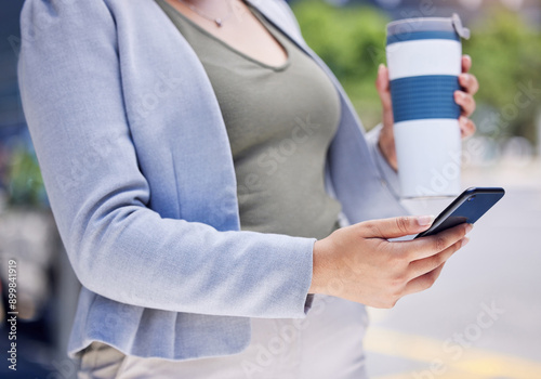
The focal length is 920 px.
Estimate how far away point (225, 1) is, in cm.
104.3
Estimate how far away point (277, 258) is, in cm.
83.1
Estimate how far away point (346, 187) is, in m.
1.12
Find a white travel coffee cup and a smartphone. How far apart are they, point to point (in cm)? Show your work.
White travel coffee cup: pixel (425, 103), depth ≈ 101.9 cm
Smartphone: pixel (465, 209), depth ≈ 82.0 cm
Difference in the image plane ≈ 11.3 cm
Depth difference = 101.9 - 82.0 = 19.9 cm
Distance = √(difference in the image plane² + depth difference²) = √(11.3² + 19.9²) = 22.9 cm
